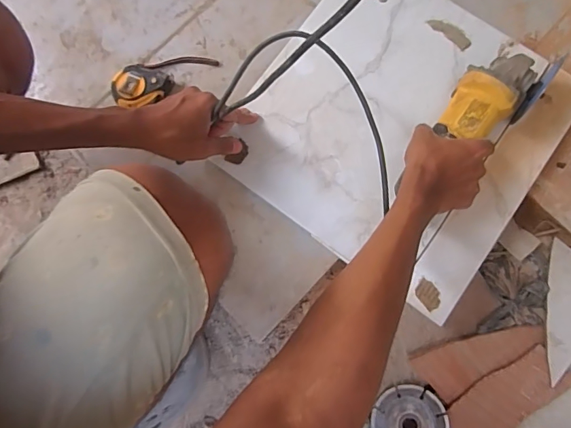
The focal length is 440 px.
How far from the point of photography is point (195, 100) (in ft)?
1.69

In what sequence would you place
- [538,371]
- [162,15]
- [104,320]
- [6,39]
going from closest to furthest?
[104,320] < [6,39] < [538,371] < [162,15]

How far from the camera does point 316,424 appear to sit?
0.978 feet

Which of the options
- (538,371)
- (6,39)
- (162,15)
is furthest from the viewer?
(162,15)

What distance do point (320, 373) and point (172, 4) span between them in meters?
0.58

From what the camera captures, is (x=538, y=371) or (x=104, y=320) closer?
(x=104, y=320)

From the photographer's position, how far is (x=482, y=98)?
1.696 ft

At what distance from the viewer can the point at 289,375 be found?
1.073 feet

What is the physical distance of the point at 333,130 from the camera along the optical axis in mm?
605

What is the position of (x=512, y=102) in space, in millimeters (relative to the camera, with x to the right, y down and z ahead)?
(284, -139, 507)

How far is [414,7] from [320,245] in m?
0.38

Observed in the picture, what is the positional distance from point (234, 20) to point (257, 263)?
364 millimetres

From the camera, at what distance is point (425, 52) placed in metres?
0.60

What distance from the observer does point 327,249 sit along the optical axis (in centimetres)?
60.4

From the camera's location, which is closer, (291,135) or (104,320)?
(104,320)

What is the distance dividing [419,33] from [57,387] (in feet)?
1.94

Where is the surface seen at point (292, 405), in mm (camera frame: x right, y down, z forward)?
(7, 129, 309)

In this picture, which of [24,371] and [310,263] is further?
[310,263]

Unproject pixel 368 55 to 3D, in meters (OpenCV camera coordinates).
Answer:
(0.121, -0.232, 0.613)

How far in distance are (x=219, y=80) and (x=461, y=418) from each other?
0.57 m

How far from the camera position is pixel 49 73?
679 mm

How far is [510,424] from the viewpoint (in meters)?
0.56

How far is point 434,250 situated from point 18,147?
482mm
